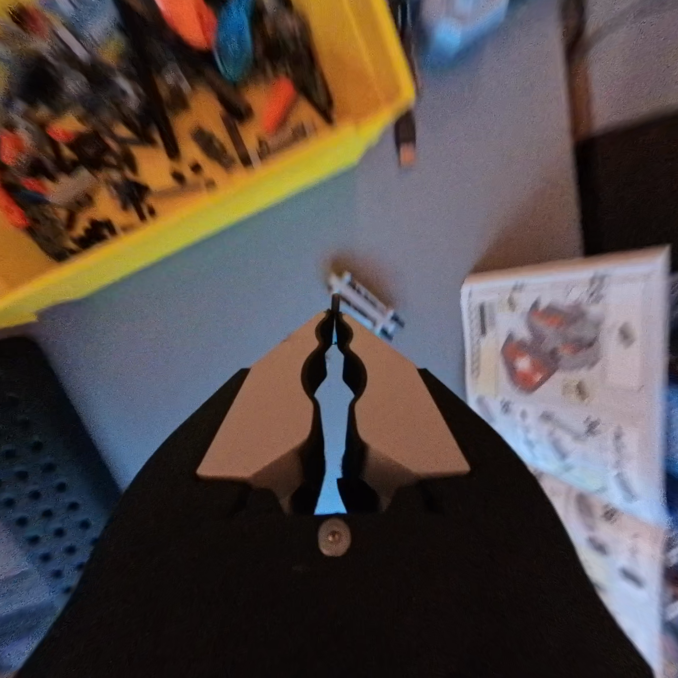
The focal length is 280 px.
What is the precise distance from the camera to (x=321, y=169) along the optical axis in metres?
0.208

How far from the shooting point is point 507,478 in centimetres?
6.3

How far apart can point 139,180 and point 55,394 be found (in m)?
0.197

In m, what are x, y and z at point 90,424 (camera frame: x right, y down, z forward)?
(-0.233, 0.081, 0.267)

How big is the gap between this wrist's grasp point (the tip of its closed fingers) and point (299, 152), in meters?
0.085

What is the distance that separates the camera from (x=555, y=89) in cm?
24.3

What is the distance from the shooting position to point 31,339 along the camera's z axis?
246 mm

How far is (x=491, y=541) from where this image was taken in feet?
0.164

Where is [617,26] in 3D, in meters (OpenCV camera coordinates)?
(0.231, -0.260, 0.237)

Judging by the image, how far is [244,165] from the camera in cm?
22.8

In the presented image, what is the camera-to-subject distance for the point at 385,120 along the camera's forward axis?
0.155 m

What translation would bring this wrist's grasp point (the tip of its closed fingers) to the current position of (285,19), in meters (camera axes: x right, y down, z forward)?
(-0.037, -0.216, 0.051)

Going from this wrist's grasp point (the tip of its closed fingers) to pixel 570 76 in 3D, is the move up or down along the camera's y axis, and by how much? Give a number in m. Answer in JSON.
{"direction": "up", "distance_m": 0.214}

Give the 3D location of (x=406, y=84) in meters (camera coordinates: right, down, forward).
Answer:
(0.034, -0.127, 0.142)

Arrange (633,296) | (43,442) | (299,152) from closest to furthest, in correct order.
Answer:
(299,152), (633,296), (43,442)

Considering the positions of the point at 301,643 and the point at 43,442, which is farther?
the point at 43,442

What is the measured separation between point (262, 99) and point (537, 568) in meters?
0.301

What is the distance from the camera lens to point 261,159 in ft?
0.737

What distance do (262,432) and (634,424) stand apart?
0.781 ft

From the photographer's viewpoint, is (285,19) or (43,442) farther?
(43,442)

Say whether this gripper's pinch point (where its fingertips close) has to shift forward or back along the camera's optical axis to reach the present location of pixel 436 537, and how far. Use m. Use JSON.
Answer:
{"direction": "back", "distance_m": 0.103}

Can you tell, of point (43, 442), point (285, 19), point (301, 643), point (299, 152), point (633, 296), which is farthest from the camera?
point (43, 442)

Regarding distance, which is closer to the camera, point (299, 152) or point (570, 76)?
point (299, 152)

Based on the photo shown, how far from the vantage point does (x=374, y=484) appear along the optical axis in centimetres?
7.3

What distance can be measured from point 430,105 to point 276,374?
0.270 meters

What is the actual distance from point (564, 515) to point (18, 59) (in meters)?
0.541

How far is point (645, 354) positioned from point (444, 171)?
0.648ft
